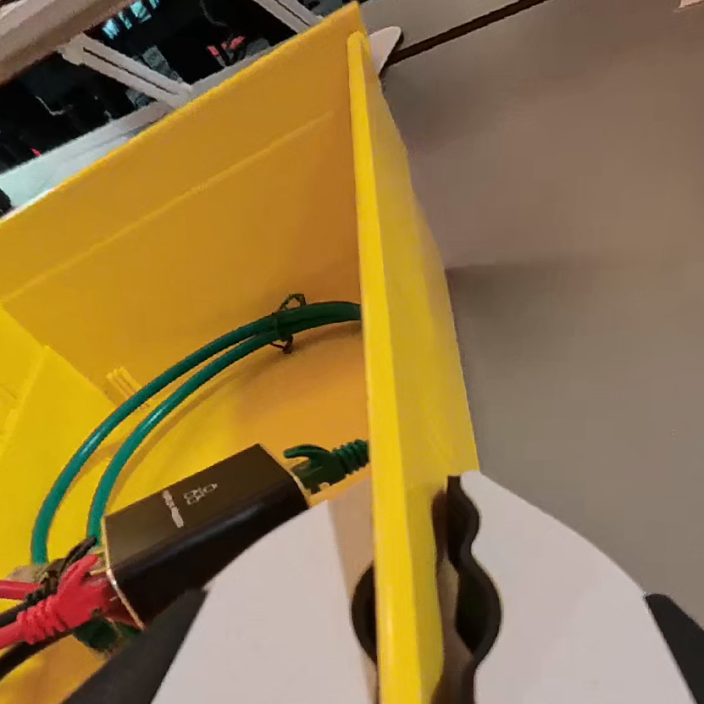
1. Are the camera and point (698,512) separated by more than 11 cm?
yes
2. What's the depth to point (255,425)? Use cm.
30.2 cm
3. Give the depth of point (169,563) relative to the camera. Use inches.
7.4 in
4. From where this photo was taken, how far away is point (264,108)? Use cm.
29.8 cm
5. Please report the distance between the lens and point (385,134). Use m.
0.233 m
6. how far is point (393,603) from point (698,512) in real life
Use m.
0.124 m
